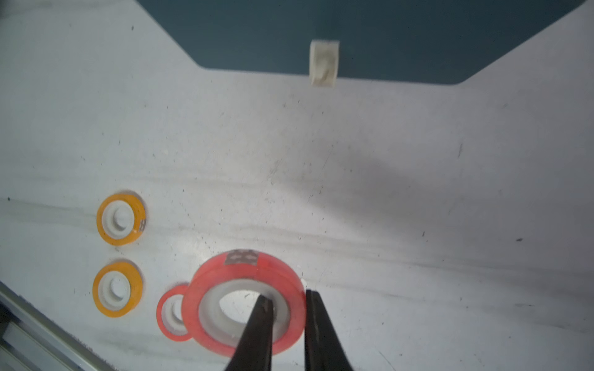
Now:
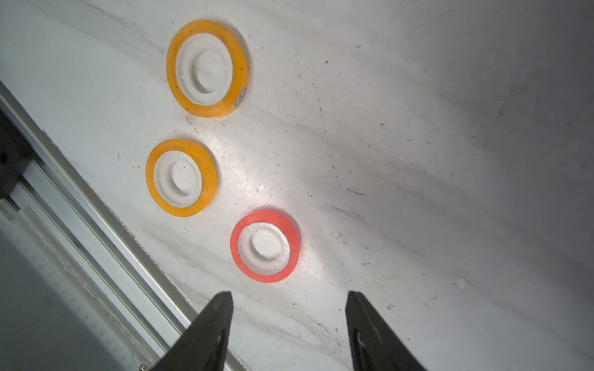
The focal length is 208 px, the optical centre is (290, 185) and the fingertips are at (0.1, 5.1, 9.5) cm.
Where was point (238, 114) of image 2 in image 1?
[145, 234]
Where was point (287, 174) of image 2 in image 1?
[182, 257]
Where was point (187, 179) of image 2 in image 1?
[122, 287]
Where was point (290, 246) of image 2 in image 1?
[195, 303]
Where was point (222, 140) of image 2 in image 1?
[139, 253]
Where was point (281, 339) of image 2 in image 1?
out of view
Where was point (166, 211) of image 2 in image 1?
[111, 316]
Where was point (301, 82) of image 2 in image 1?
[174, 204]
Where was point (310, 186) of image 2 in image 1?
[197, 259]
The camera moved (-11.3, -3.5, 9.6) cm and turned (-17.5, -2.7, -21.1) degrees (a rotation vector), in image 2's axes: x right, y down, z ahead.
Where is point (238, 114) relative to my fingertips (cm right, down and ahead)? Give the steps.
Same point in image 1: (145, 234)
Lens distortion: small
Corrected for the turn = (145, 234) rotated by (17.5, 2.7, 21.1) degrees = (161, 118)
Disparity in x = 161 - 238 = -77 px
Pixels from centre = 161 - 290 = -129 px
Depth = (focal length · move right - pixels from centre · move ahead) / disparity = (208 · (-11.3) - (-129) · 9.6) / (-77) = (-2350.4 - (-1238.4)) / (-77) = -1112 / (-77) = 14.4 cm
Right of the camera ≈ -3.6 cm
Down from the camera ≈ -4.6 cm
Offset = (right, down, depth) - fingertips = (-3.6, -4.6, 14.4) - (0.1, 5.1, 9.5) = (-3.7, -9.7, 4.9) cm
Is that point where the fingertips would close? no
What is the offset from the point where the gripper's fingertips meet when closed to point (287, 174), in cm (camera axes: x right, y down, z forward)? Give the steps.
Same point in image 1: (182, 257)
Lens distortion: small
Corrected for the turn = (182, 257) rotated by (17.5, 2.7, 21.1) degrees = (190, 152)
Disparity in x = 190 - 287 = -97 px
Pixels from centre = 190 - 290 = -100 px
Depth = (focal length · move right - pixels from centre · move ahead) / disparity = (208 · (-11.3) - (-100) · 9.6) / (-97) = (-2350.4 - (-960)) / (-97) = -1390.4 / (-97) = 14.3 cm
Right of the camera = (x - centre x) · depth / focal length = (287 - 290) · 14.3 / 208 = -0.2 cm
Down from the camera = (y - centre y) · depth / focal length = (174 - 185) · 14.3 / 208 = -0.8 cm
Offset = (right, down, depth) - fingertips = (-0.2, -0.8, 14.3) - (0.1, 5.1, 9.5) = (-0.3, -5.9, 4.8) cm
Is that point where the fingertips would close? no
